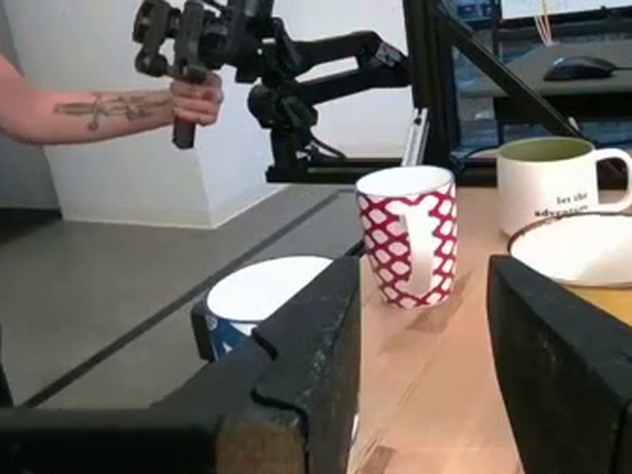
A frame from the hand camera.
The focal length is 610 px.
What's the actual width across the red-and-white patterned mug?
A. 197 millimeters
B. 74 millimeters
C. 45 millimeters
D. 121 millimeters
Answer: B
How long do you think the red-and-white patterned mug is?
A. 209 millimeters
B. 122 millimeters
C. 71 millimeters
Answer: B
